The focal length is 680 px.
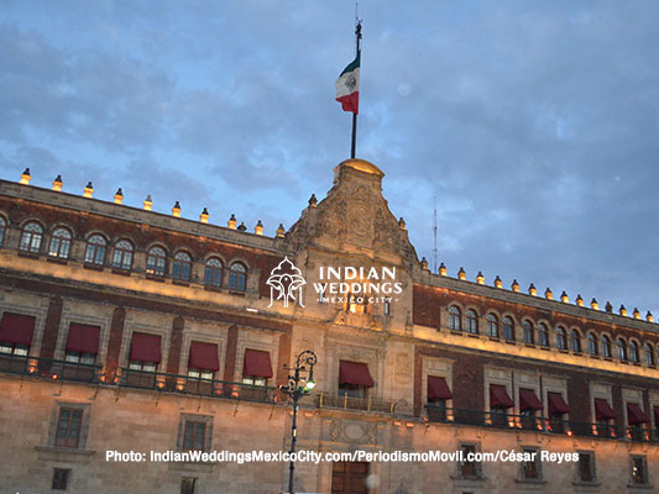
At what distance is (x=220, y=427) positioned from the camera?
115 feet

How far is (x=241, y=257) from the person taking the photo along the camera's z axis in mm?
38664

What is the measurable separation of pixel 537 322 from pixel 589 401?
6558 mm

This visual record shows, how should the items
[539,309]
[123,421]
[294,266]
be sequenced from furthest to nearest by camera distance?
1. [539,309]
2. [294,266]
3. [123,421]

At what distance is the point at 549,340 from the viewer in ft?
157

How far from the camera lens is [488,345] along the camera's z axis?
1768 inches

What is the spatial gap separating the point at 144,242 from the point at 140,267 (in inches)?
54.7

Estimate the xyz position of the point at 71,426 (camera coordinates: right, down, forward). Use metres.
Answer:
(-12.05, 8.39, 32.14)

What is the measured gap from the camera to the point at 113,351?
112ft

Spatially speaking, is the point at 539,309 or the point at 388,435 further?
the point at 539,309

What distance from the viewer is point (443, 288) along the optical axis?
44118 mm

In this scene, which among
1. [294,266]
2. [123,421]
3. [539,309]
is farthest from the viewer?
[539,309]

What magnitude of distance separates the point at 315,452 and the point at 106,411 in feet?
36.3

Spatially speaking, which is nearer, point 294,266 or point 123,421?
point 123,421

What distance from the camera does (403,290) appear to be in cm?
4242

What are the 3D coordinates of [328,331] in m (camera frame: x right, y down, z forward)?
(-0.07, 4.84, 39.13)

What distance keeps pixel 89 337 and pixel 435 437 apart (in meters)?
20.5

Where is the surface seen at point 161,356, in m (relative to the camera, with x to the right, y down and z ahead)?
(-8.48, 5.52, 34.70)

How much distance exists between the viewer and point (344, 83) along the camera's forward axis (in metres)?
44.3

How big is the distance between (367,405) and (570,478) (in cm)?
1588

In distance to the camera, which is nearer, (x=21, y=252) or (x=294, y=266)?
(x=21, y=252)

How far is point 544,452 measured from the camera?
43682 millimetres

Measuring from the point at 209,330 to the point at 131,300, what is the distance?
4.31 m
